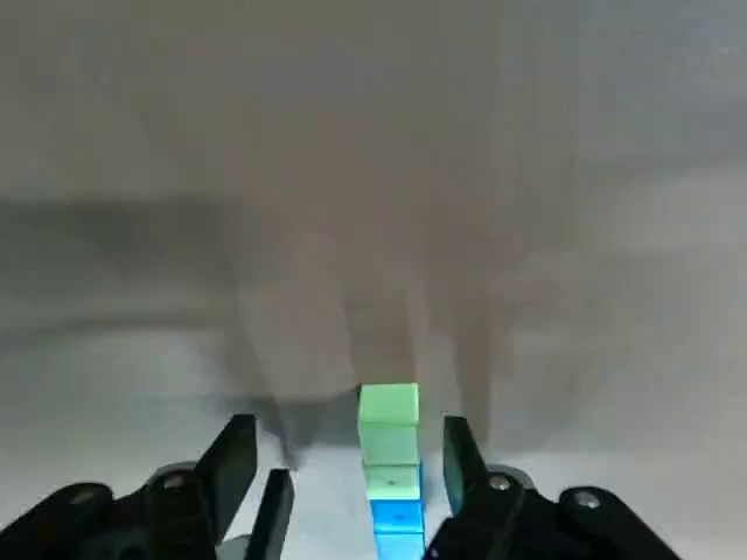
Tell me how far into the scene the joined green cube near <388, 426> sits, measured from the camera. Tell me briefly.
Answer:
6 inches, roughly.
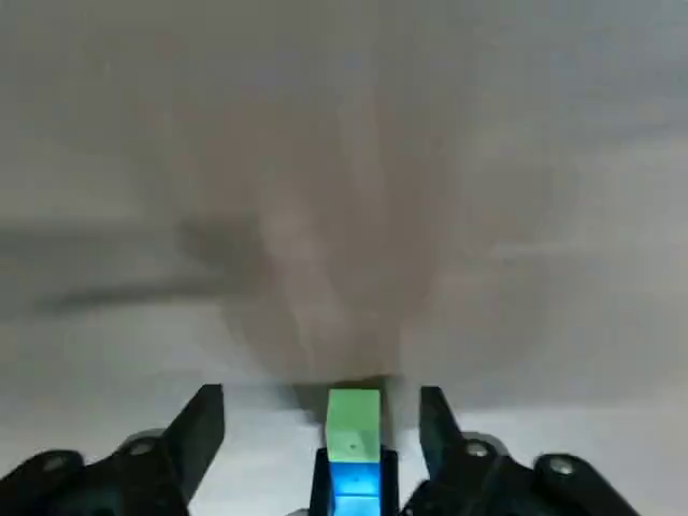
Tell me how far into the scene the blue cube near <355, 501> sits, measured from the camera. Tell me briefly.
Answer:
6 inches, roughly.
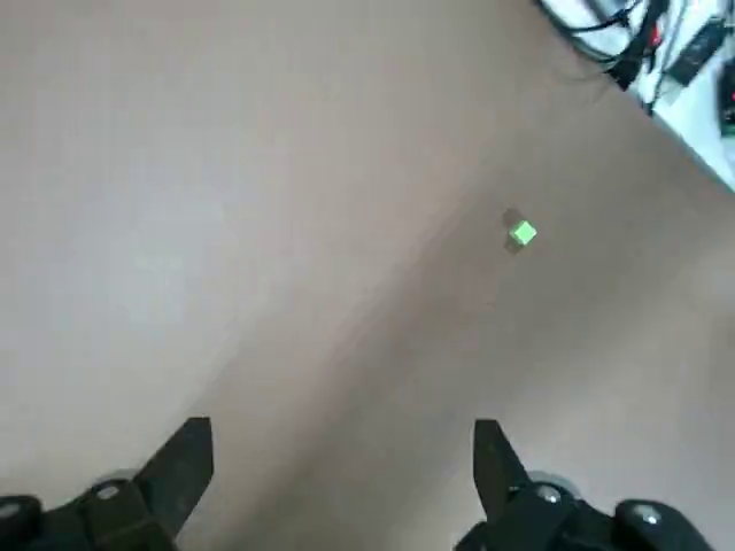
Tell me how far into the scene the green cube near <521, 235> sits, measured from the camera. Tell me briefly.
Answer:
21 inches, roughly.
